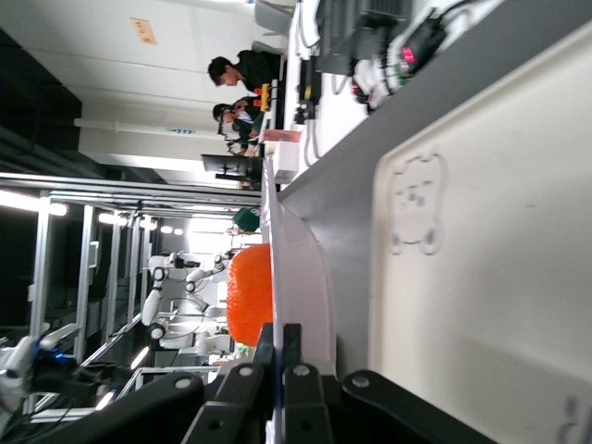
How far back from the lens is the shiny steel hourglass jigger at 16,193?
shiny steel hourglass jigger not found
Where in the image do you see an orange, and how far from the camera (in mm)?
250,292, 203 millimetres
